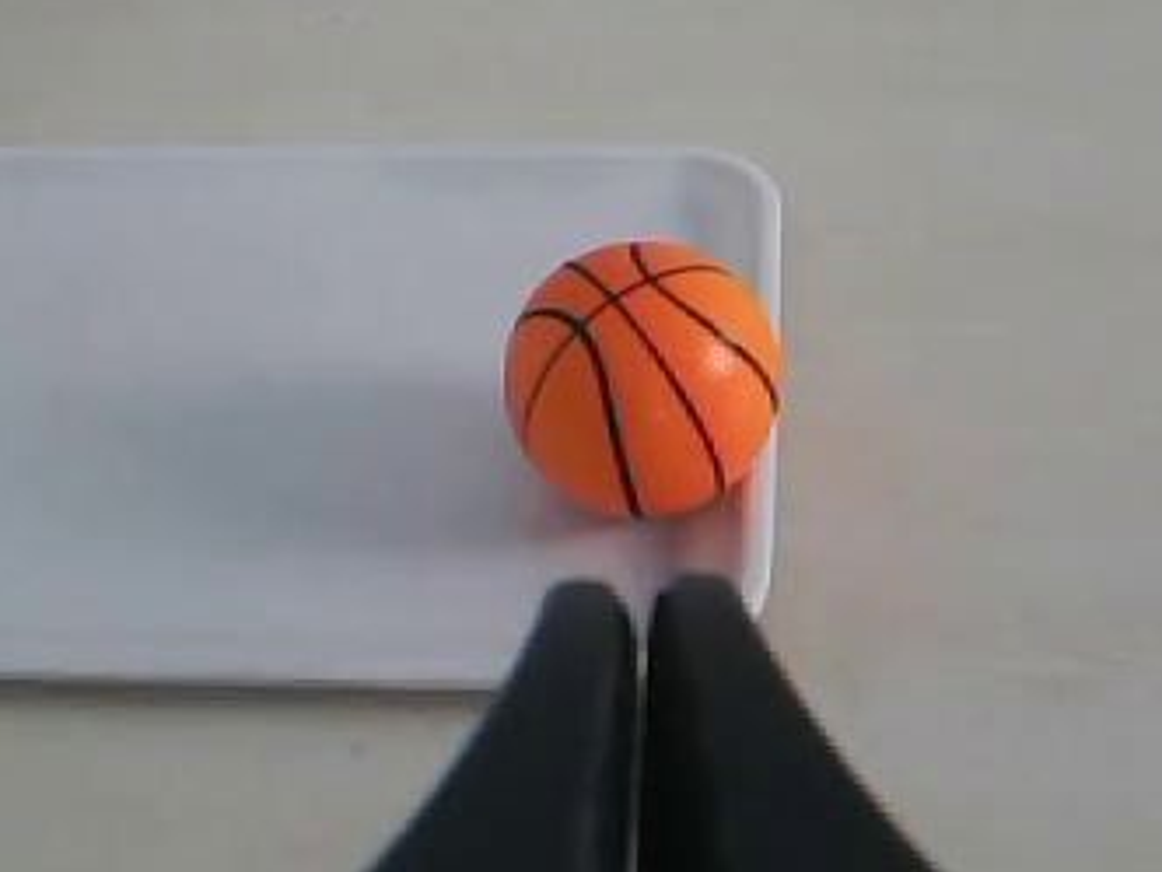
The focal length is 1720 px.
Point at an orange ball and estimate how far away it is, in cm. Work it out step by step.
Position in the image: (642, 383)
Edges: (505, 379), (778, 379)
Size in the image = 778 − 505 = 273 px
True size ≈ 5.8 cm
Distance from the camera = focal length × true size / size in the image = 1720 × 5.8 / 273 = 36.5 cm
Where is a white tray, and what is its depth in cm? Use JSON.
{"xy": [68, 390], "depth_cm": 43.8}
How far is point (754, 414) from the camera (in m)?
0.357
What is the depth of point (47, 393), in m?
0.437
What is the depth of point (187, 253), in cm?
48.3
